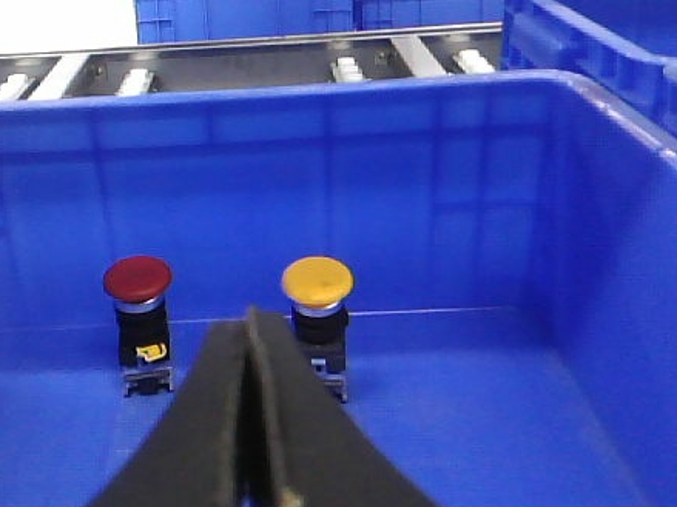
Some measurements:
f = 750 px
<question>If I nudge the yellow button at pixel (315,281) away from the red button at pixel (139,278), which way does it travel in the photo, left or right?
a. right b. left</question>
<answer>a. right</answer>
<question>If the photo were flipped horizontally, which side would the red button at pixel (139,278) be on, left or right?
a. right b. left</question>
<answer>a. right</answer>
